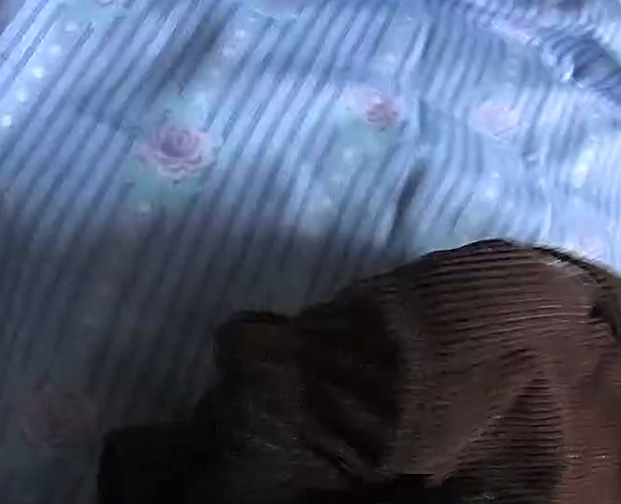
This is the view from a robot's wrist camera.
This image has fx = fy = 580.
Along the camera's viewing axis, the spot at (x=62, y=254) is 15.0 cm out.
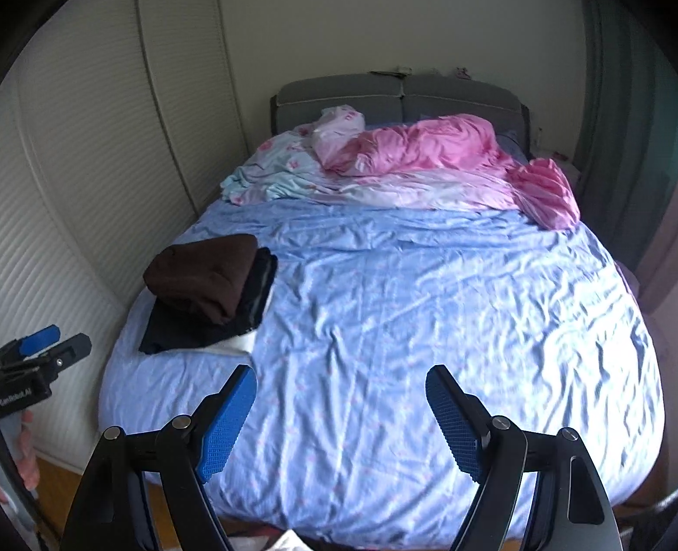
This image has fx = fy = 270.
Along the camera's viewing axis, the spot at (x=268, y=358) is 53.4 cm out.
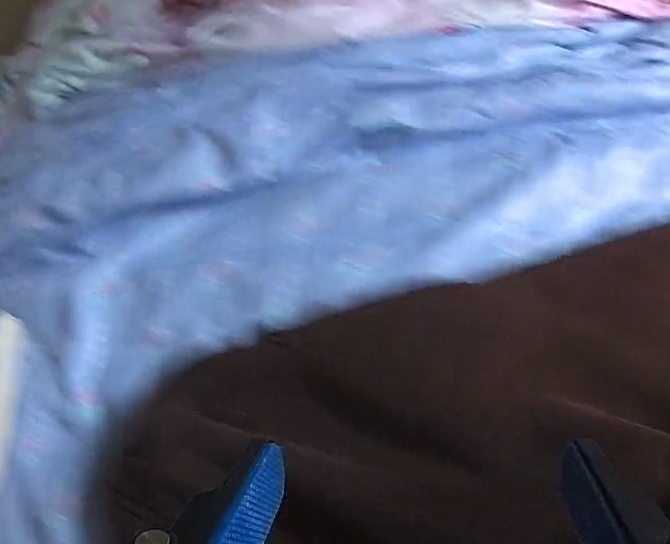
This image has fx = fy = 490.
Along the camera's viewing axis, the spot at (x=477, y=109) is 38.3 cm out.
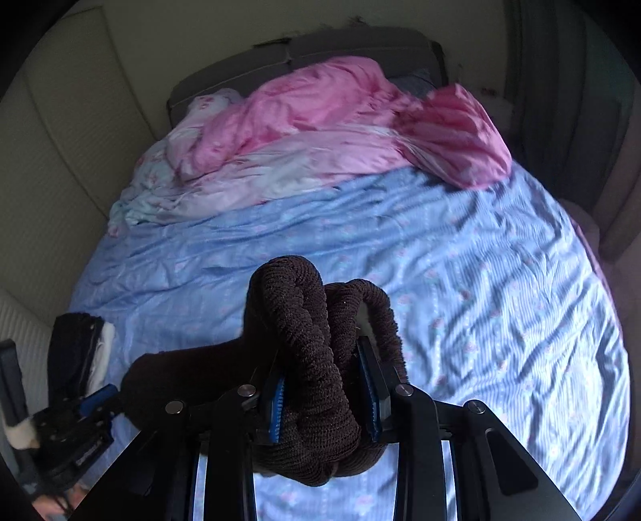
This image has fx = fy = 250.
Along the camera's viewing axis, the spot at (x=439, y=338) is 32.7 cm out.
